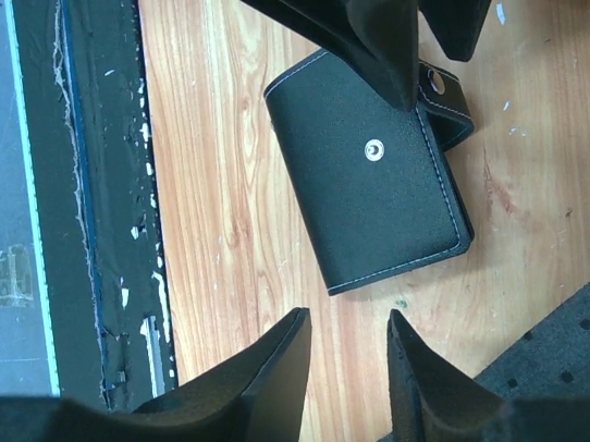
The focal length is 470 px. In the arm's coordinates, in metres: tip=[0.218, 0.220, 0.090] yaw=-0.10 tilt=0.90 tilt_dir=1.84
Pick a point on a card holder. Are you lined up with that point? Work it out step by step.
Card holder: pixel (363, 149)
Going straight down, the gripper lands at: (418, 293)
Error right in the image ≈ -0.018 m
Error up in the image ≈ 0.063 m
Image right, in the arm's axes = (cos(yaw), sin(yaw)) = (cos(-0.10), sin(-0.10)) = (0.995, -0.100)
Image up, in the arm's axes = (-sin(yaw), cos(yaw)) = (0.100, 0.995)
Move = error right · image right + error up · image up = -0.018 · (0.995, -0.100) + 0.063 · (0.100, 0.995) = (-0.012, 0.064) m
Goal = tip + move = (0.218, 0.220) + (-0.012, 0.064) = (0.206, 0.284) m
Distance to move = √((-0.012)² + 0.064²) = 0.065 m
Lined up (within 0.02 m)? 0.065 ≥ 0.02, so no
